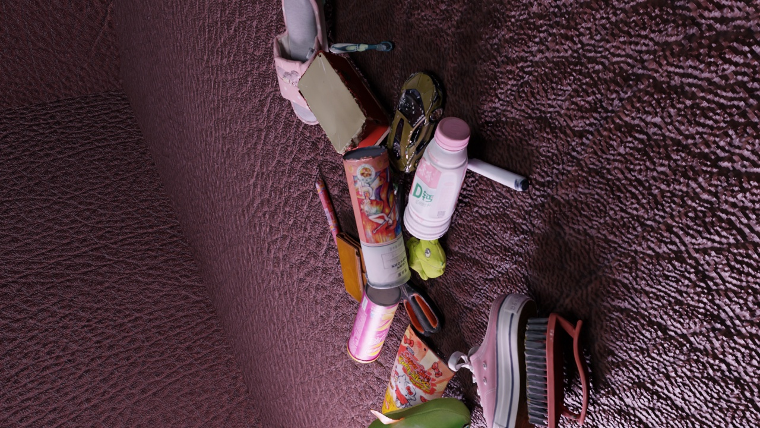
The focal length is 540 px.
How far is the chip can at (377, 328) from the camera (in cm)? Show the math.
Opposite edges: (385, 288), (362, 363)
Real span parallel to the image plane: about 14.9 cm
Span in the image = sqrt((385 - 362)^2 + (363 - 288)^2) = 78 px
Depth = focal length * real span / span in the image = 540 * 14.9 / 78 = 103.2 cm
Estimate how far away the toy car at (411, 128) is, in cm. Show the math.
Opposite edges: (431, 74), (398, 170)
Real span parallel to the image plane: about 14.3 cm
Span in the image = sqrt((431 - 398)^2 + (170 - 74)^2) = 102 px
Depth = focal length * real span / span in the image = 540 * 14.3 / 102 = 75.7 cm
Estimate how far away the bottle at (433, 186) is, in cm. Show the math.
Opposite edges: (458, 117), (420, 239)
Real span parallel to the image plane: about 16.7 cm
Span in the image = sqrt((458 - 420)^2 + (239 - 117)^2) = 128 px
Depth = focal length * real span / span in the image = 540 * 16.7 / 128 = 70.5 cm
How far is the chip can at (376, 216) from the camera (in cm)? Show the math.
Opposite edges: (364, 147), (391, 287)
Real span parallel to the image plane: about 22.2 cm
Span in the image = sqrt((391 - 364)^2 + (287 - 147)^2) = 143 px
Depth = focal length * real span / span in the image = 540 * 22.2 / 143 = 83.8 cm
